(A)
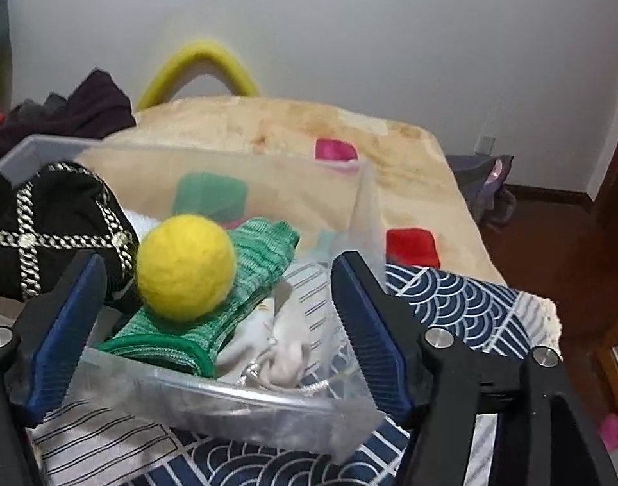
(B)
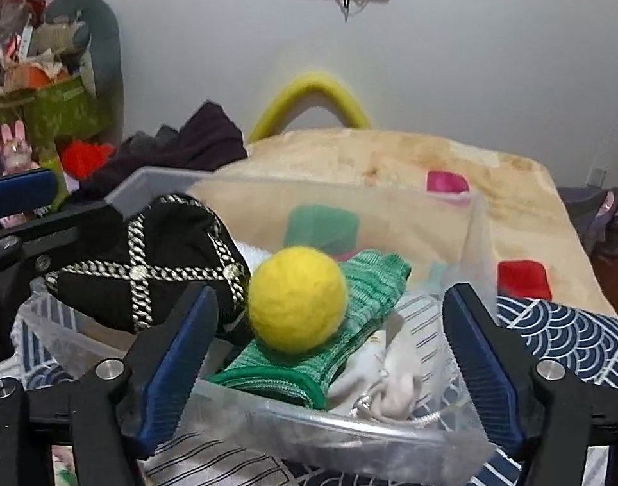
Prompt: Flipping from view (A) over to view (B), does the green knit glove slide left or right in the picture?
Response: Right.

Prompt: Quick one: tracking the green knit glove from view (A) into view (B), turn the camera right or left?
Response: Right.

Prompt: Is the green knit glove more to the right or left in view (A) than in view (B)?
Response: Left.

